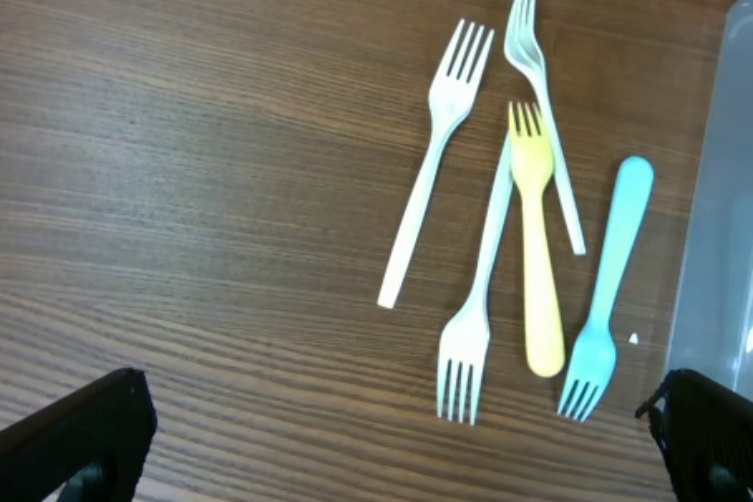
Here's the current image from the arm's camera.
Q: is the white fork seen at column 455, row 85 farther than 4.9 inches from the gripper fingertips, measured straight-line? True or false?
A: True
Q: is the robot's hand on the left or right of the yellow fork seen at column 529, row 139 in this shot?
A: left
